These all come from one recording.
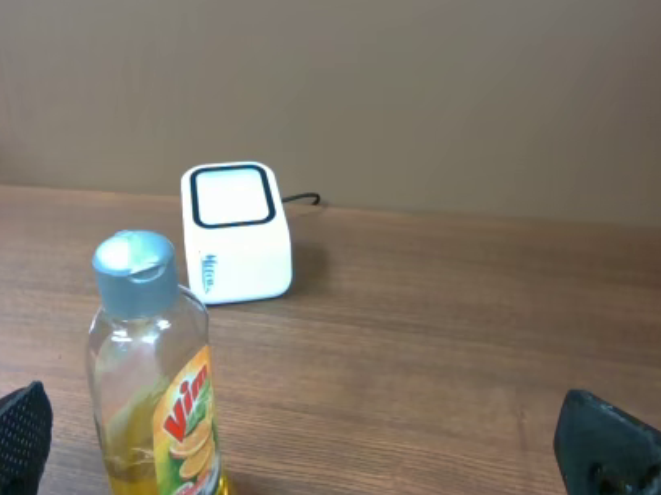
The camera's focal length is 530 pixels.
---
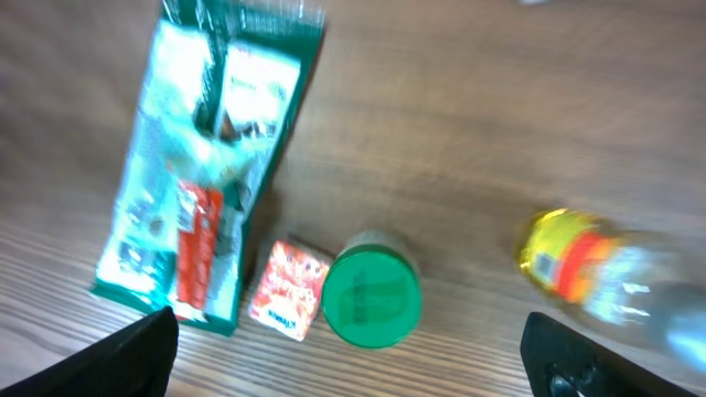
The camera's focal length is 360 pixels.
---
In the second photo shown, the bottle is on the right.
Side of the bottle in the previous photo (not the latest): left.
